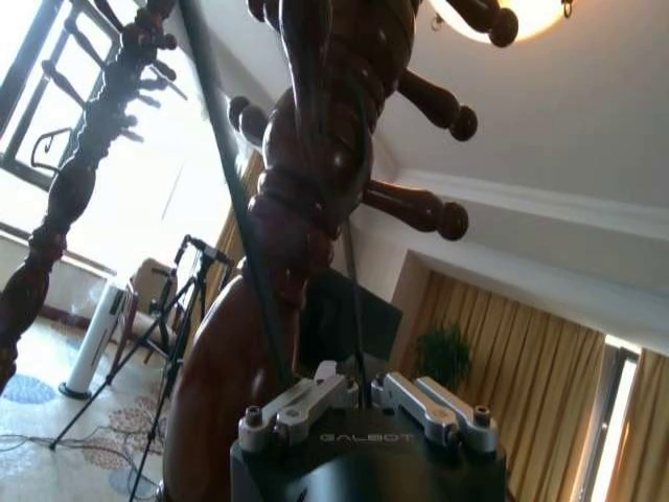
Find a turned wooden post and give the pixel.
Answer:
(303, 208)

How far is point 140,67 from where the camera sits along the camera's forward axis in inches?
36.44

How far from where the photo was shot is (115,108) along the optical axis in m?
0.912

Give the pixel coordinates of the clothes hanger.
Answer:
(234, 199)

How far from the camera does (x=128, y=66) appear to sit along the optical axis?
3.002 feet

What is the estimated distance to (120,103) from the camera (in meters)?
0.913

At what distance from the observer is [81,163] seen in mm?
844

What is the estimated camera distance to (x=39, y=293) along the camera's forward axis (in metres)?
0.810
